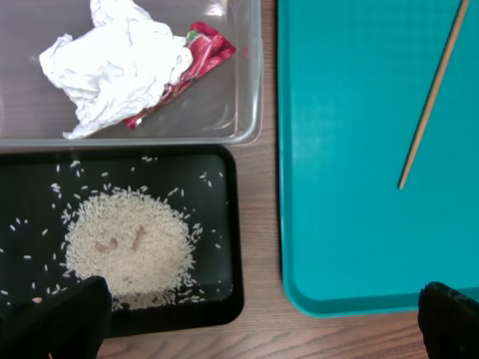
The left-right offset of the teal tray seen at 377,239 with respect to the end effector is 5.3 inches right.
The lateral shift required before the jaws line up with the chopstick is 9.1 inches right.
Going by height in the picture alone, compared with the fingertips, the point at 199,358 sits lower.
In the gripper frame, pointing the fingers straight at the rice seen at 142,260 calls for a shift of 5.3 inches left and 6.4 inches down.
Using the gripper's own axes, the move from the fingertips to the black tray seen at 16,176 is 10.2 inches left, 2.8 inches down and 9.0 inches forward.
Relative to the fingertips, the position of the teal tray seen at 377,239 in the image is higher.
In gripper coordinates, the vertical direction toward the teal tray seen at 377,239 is down.
